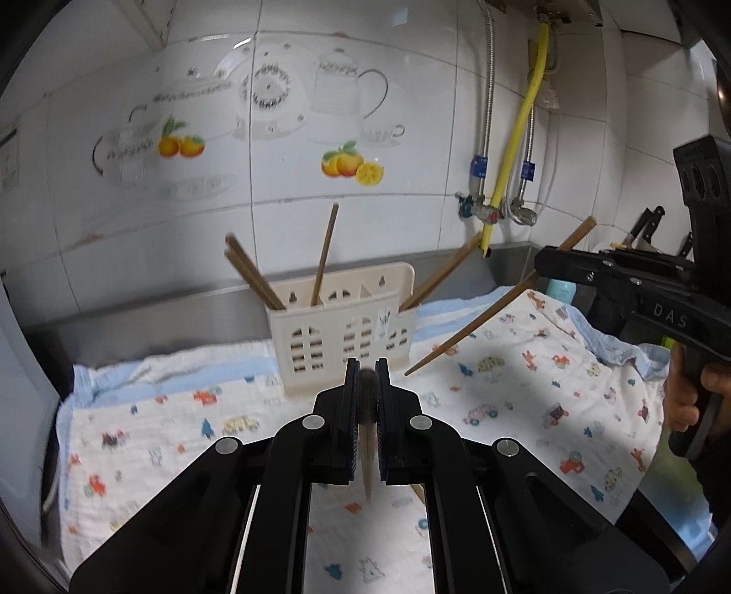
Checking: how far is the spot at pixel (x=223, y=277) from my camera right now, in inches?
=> Estimated at 14.9 inches.
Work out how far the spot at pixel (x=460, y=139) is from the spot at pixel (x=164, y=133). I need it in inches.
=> roughly 18.6 inches
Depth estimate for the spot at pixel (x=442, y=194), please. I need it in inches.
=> The depth is 18.9 inches.
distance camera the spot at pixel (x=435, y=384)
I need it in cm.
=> About 38.6 centimetres.
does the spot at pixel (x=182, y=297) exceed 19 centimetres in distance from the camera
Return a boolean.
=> true
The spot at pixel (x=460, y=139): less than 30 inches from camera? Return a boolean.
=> true
